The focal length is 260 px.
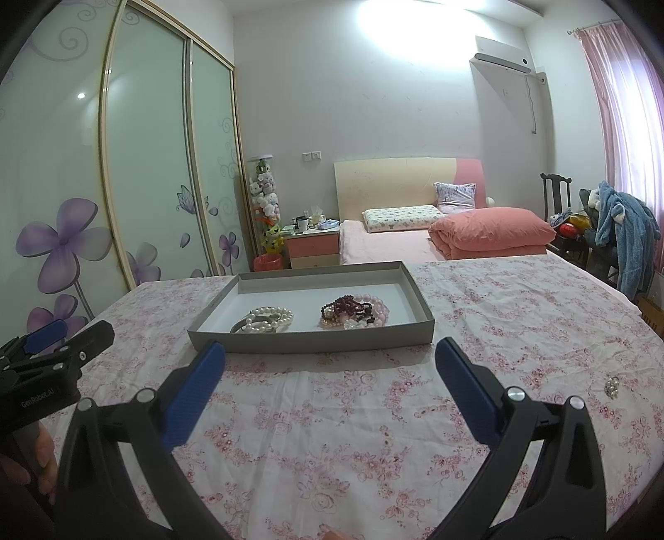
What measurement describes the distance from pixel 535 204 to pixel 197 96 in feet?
11.47

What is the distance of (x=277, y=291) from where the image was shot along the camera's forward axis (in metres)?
0.48

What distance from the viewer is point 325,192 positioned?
232.7cm

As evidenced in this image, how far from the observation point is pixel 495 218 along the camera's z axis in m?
1.17

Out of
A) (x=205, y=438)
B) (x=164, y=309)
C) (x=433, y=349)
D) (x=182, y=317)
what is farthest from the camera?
(x=164, y=309)

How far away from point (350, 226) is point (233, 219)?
102.1 centimetres

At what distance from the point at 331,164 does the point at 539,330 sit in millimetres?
2260

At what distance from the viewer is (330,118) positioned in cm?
207.0

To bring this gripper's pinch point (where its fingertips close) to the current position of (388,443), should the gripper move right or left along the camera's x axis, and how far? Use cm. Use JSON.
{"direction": "right", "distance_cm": 4.7}

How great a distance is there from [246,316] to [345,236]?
1586mm

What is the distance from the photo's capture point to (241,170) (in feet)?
7.24

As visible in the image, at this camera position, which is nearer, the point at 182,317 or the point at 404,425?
the point at 404,425

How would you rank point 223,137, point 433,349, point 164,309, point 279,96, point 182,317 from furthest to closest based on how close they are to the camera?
1. point 279,96
2. point 223,137
3. point 164,309
4. point 182,317
5. point 433,349

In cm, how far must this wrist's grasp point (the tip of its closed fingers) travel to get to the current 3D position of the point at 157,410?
9.2

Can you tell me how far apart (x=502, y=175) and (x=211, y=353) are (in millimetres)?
2962

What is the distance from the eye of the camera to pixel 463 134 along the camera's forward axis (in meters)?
2.03

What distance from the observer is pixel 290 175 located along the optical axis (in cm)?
227.8

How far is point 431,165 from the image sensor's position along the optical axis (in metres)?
2.12

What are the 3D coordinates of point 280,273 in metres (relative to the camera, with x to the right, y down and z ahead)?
(-0.099, 0.006, 0.490)

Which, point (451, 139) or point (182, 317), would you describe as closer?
point (182, 317)

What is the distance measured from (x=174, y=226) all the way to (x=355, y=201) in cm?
156.0

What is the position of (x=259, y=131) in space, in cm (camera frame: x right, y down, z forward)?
(-69.1, -133.6, 212.6)

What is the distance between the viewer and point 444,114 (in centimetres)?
197.4

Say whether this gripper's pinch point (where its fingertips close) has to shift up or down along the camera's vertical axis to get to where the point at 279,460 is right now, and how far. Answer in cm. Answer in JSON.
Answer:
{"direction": "down", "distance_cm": 12.2}

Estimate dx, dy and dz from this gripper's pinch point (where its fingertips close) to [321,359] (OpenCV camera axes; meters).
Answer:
(-0.013, 0.069, 0.163)

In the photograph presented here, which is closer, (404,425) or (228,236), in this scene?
(404,425)

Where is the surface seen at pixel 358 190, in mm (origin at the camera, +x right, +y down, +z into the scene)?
(253, -736, 2239)
